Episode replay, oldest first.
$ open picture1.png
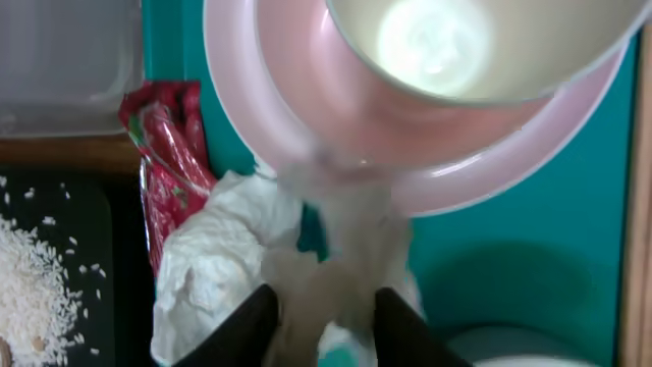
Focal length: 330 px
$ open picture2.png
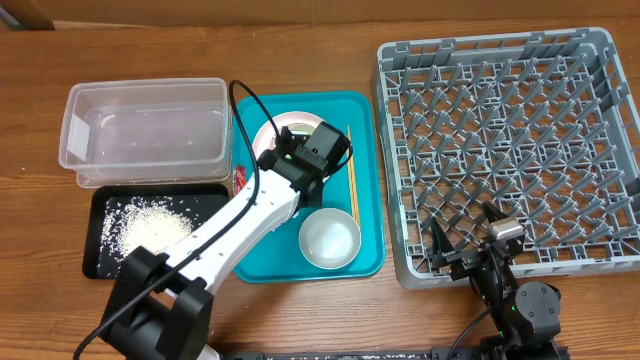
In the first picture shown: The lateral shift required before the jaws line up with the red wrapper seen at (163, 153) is 82 mm to the left.
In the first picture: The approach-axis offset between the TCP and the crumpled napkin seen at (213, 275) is 33 mm.
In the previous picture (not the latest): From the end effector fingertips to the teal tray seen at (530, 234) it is 121 mm.
